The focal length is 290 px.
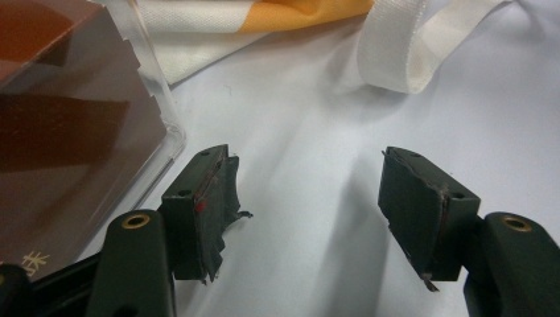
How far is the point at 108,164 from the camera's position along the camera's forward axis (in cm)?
9.0

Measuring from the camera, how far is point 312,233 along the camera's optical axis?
0.347 feet

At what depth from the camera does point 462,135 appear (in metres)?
0.13

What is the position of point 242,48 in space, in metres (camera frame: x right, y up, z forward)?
(-0.020, 0.060, 0.155)

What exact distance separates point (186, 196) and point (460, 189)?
6.4 cm

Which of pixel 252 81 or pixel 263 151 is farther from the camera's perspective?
pixel 252 81

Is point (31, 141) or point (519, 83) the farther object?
point (519, 83)

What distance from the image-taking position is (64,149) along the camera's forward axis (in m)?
0.07

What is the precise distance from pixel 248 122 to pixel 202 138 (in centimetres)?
2.2

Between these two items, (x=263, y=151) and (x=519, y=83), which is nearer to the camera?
(x=263, y=151)

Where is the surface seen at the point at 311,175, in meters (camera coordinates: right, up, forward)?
(0.013, -0.007, 0.118)

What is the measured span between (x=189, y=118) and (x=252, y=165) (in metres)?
0.04

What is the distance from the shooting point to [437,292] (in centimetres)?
9.7

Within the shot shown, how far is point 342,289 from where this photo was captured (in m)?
0.10

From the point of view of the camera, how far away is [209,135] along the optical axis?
0.12m

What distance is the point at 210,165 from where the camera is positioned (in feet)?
0.26

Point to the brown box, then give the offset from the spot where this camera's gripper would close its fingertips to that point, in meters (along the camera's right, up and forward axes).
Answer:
(60, 132), offset (-0.064, 0.014, -0.043)

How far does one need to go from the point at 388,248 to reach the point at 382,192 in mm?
24
